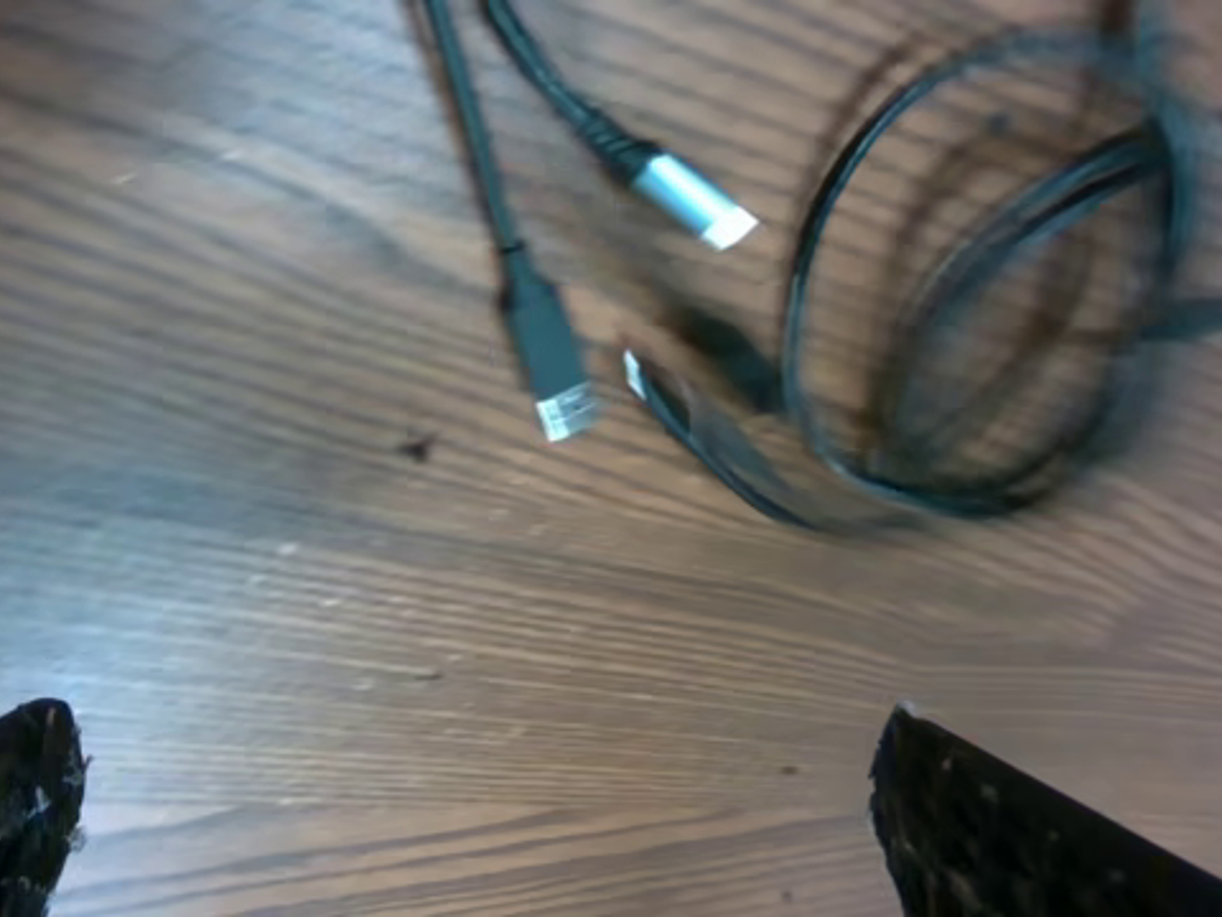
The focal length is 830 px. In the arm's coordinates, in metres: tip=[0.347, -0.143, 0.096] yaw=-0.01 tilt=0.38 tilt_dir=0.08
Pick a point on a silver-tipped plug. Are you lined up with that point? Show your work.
Silver-tipped plug: at (673, 187)
Going straight down, the gripper lands at: (313, 427)
Offset right in the picture: about 0.085 m
Offset up in the picture: about 0.049 m
Picture right, in the arm's axes = (cos(yaw), sin(yaw)) = (cos(-0.01), sin(-0.01)) = (1.000, -0.010)
Picture up, in the arm's axes = (-sin(yaw), cos(yaw)) = (0.010, 1.000)
Move = offset right * picture right + offset up * picture up = 0.085 * (1.000, -0.010) + 0.049 * (0.010, 1.000) = (0.085, 0.048) m
New position = tip + move = (0.347, -0.143) + (0.085, 0.048) = (0.432, -0.095) m
Length of the move = sqrt(0.085^2 + 0.048^2) = 0.098 m
Lined up (within 0.02 m)? 0.098 >= 0.02, so no
